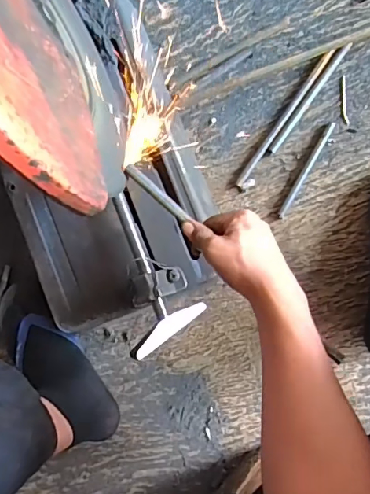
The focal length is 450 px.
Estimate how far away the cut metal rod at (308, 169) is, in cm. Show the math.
Endpoints: (333, 122), (278, 218)
Physical span ≈ 16.0 cm
Span in the image = √((333 - 278)² + (218 - 122)²) = 111 px
Distance = focal length · physical span / span in the image = 450 · 16.0 / 111 = 64.9 cm
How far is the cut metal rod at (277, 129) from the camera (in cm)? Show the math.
Endpoints: (325, 52), (238, 189)
Physical span ≈ 23.7 cm
Span in the image = √((325 - 238)² + (189 - 52)²) = 162 px
Distance = focal length · physical span / span in the image = 450 · 23.7 / 162 = 65.8 cm
